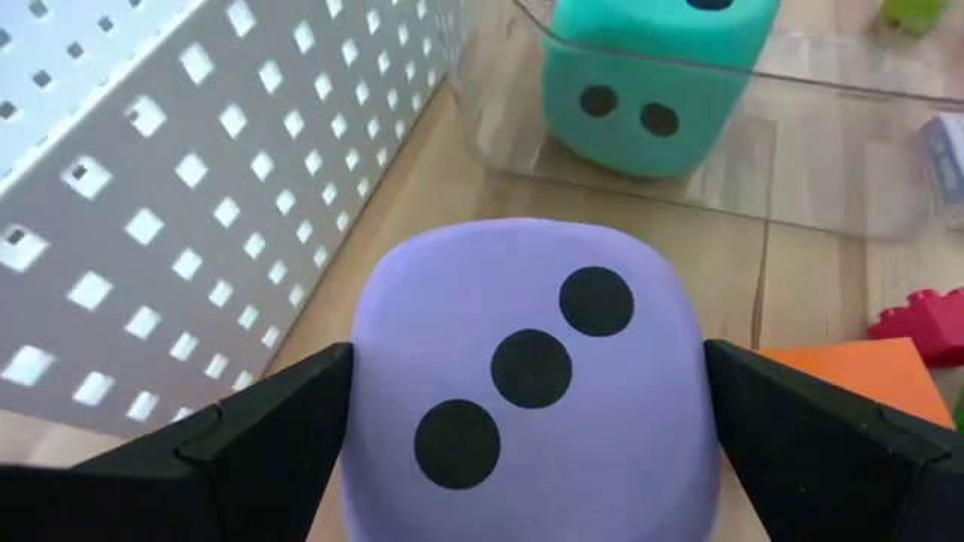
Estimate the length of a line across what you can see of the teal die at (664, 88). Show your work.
Physical size ~ 7.4 cm
Opposite edges: (543, 88), (743, 88)
Size in pixels = 743 - 543 = 200 px
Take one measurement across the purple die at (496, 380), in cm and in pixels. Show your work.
Physical size ~ 7.3 cm
Opposite edges: (353, 380), (705, 380)
Size in pixels = 705 - 353 = 352 px
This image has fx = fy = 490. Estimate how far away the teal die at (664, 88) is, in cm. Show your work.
Distance = focal length * physical size / size in pixels = 490 * 7.4 / 200 = 18.1 cm
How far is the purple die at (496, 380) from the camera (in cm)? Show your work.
Distance = focal length * physical size / size in pixels = 490 * 7.3 / 352 = 10.2 cm
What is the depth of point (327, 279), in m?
0.220
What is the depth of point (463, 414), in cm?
9.7
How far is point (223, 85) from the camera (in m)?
0.137
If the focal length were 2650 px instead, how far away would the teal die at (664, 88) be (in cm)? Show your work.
Distance = focal length * physical size / size in pixels = 2650 * 7.4 / 200 = 98.0 cm
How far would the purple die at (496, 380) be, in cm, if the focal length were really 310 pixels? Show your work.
Distance = focal length * physical size / size in pixels = 310 * 7.3 / 352 = 6.4 cm
